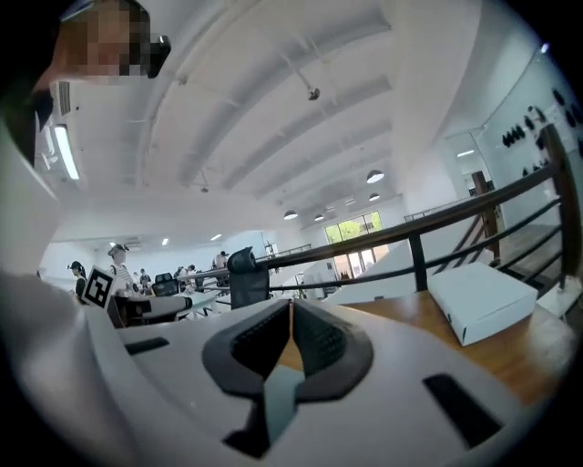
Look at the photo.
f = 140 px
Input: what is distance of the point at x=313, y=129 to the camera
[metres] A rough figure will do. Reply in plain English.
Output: Relative to the camera, the point at x=313, y=129 sits at a depth of 2.8 meters.
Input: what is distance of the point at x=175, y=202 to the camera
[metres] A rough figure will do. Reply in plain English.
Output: Relative to the camera, the point at x=175, y=202 sits at a depth of 3.5 meters.
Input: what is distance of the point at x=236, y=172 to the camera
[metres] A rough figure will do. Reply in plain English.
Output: Relative to the camera, the point at x=236, y=172 sits at a depth of 4.0 meters.
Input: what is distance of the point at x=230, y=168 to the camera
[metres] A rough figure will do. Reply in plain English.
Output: Relative to the camera, the point at x=230, y=168 sits at a depth of 3.7 meters.
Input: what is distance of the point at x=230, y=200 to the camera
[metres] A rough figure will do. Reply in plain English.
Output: Relative to the camera, the point at x=230, y=200 sits at a depth of 4.8 meters.
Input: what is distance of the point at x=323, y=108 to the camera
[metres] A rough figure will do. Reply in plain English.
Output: Relative to the camera, the point at x=323, y=108 sits at a depth of 2.4 meters.
